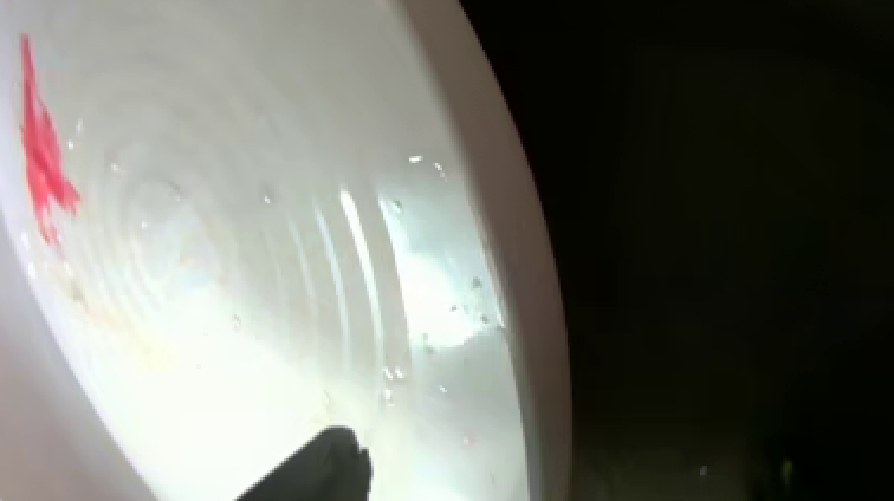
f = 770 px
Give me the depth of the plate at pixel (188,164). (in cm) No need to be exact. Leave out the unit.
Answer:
13
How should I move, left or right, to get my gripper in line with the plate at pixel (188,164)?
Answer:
left
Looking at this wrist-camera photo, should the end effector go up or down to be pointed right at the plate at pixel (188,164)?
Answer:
up
